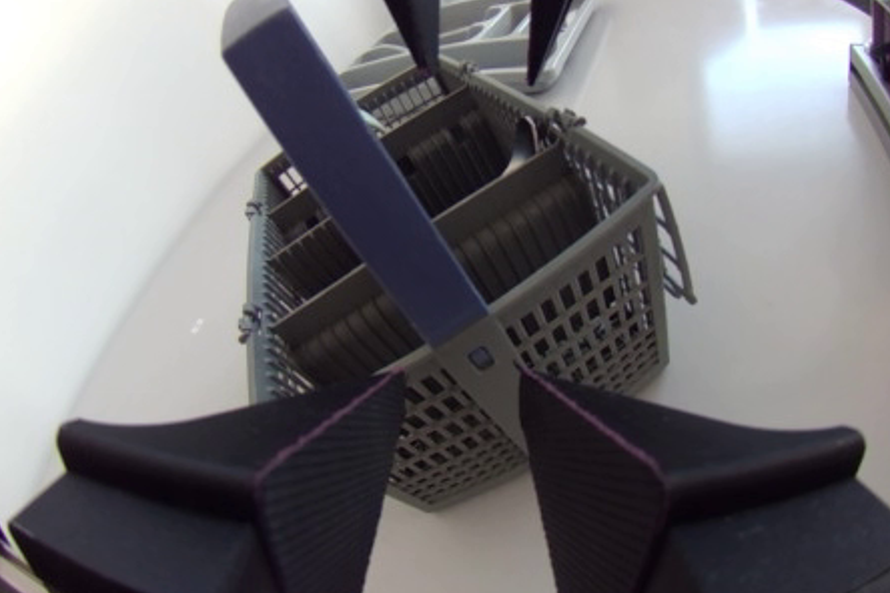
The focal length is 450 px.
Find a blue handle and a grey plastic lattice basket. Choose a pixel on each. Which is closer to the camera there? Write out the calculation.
Blue handle: at (285, 75), depth ≈ 7.0 cm
Grey plastic lattice basket: at (315, 337), depth ≈ 17.8 cm
Comparison: 7.0 < 17.8
Answer: blue handle
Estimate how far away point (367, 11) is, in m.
1.032
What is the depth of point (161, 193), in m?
0.629
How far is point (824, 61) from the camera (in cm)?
29.4
